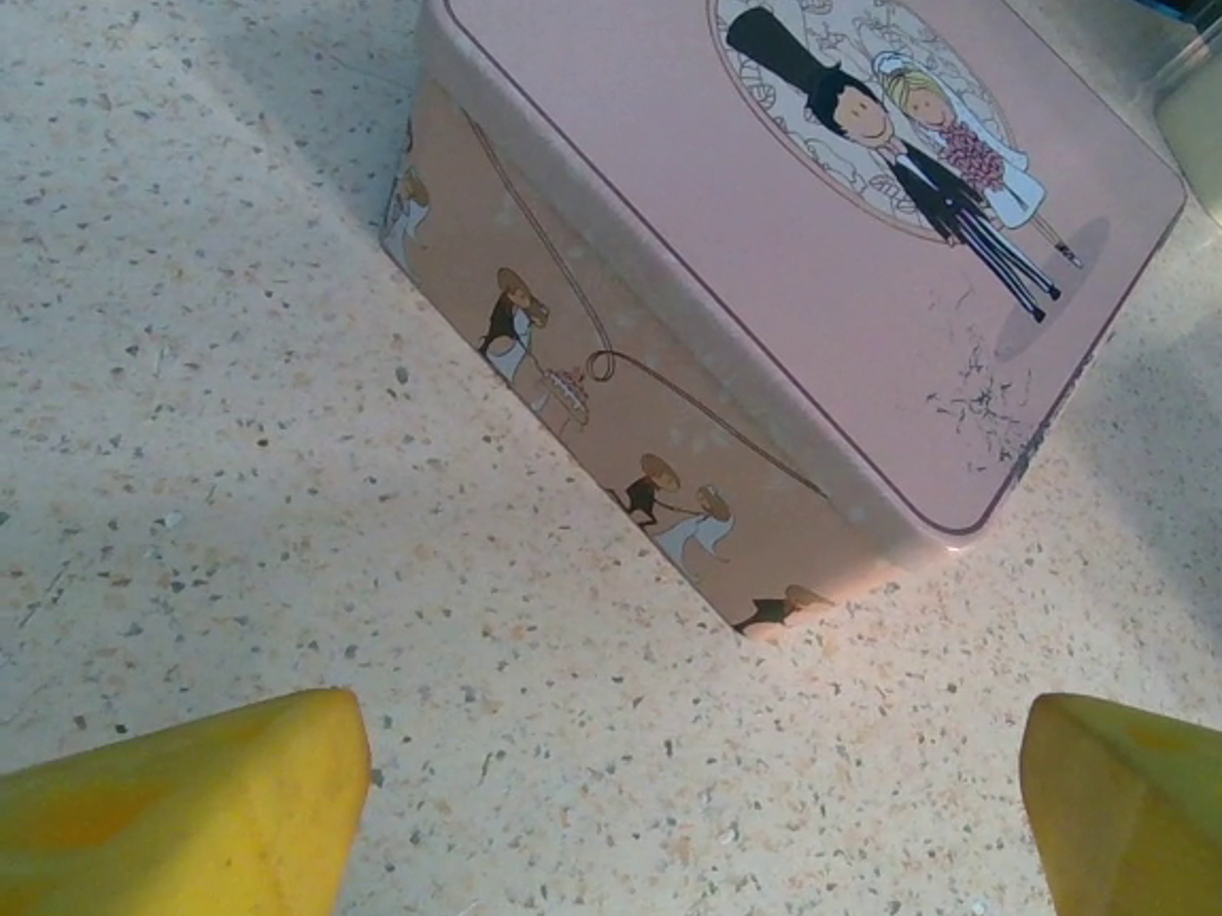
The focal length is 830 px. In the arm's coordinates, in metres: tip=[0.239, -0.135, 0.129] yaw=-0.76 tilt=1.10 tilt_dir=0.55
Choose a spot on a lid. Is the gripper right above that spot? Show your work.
Lid: pixel (846, 149)
Spot straight below the gripper: (446, 839)
Gap right in the picture ≈ 0.062 m
Gap up in the picture ≈ 0.167 m
Picture right, in the arm's axes = (cos(yaw), sin(yaw)) = (cos(-0.76), sin(-0.76)) = (0.725, -0.689)
Picture up, in the arm's axes = (-sin(yaw), cos(yaw)) = (0.689, 0.725)
Move = gap right × picture right + gap up × picture up = 0.062 × (0.725, -0.689) + 0.167 × (0.689, 0.725) = (0.160, 0.078) m
Goal = tip + move = (0.239, -0.135) + (0.160, 0.078) = (0.399, -0.057) m
Length of the move = √(0.160² + 0.078²) = 0.178 m
Lined up (within 0.02 m)? 0.178 ≥ 0.02, so no
